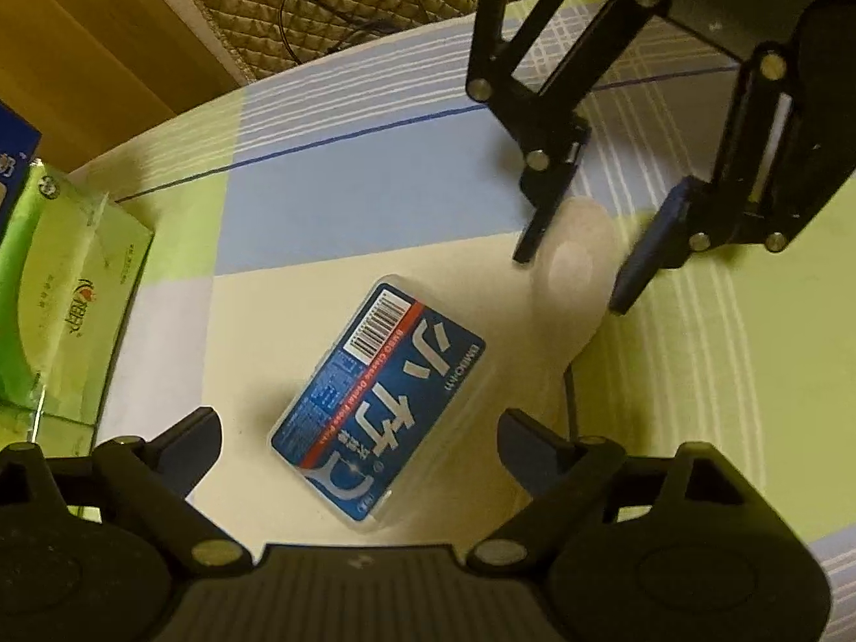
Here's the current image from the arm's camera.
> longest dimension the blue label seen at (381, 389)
around 7.5 cm
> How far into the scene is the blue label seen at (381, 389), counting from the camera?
around 16.2 cm
